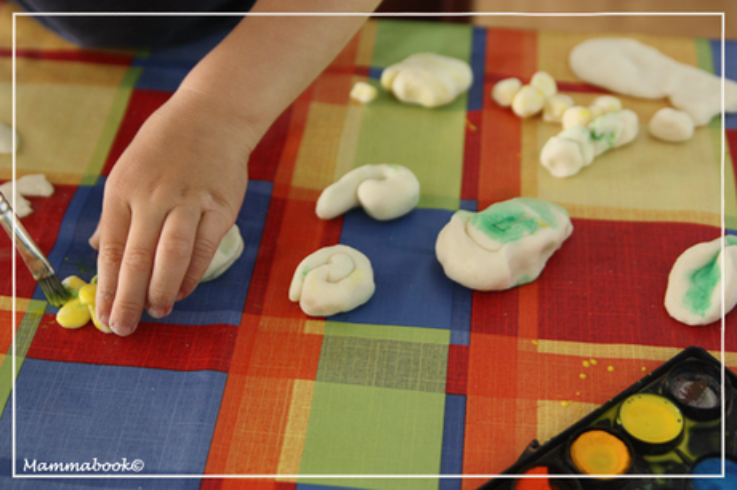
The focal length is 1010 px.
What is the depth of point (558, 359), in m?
0.454
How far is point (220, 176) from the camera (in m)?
0.464
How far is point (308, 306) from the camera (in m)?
0.461
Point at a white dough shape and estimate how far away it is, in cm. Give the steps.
Pixel: (502, 244)
Edge pixels: (441, 263), (569, 221)
Size in the image = √((569 - 441)² + (263 - 221)²) = 135 px
Real size ≈ 6.3 cm
Distance from the camera = focal length · real size / size in the image = 1010 · 6.3 / 135 = 47.1 cm
